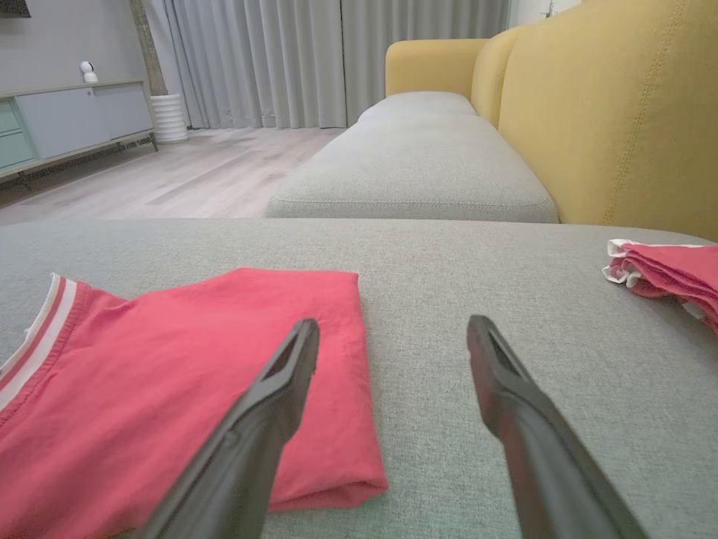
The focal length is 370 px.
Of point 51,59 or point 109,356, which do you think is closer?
point 109,356

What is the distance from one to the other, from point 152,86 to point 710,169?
3847 mm

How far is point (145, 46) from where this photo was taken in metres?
3.170

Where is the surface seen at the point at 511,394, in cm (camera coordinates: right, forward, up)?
(3.3, 7.5, -2.7)

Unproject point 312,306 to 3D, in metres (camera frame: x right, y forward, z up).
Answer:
(-0.029, 0.234, -0.024)

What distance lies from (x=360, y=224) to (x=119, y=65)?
352.4 cm

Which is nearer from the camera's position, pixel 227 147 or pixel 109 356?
pixel 109 356

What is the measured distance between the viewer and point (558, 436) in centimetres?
6.3

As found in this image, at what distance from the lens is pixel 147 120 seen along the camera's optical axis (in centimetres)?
295.1

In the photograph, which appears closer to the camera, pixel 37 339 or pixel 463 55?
pixel 37 339

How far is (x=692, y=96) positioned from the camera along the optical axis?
1.488 feet

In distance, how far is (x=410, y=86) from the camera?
2.704 meters

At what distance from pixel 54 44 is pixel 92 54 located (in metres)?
0.298

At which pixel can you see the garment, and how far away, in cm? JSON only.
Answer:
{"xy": [156, 382], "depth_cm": 18.8}

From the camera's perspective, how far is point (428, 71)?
8.614ft

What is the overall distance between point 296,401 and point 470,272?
0.877 feet

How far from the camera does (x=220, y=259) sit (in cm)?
37.2

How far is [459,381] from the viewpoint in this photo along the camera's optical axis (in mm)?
217
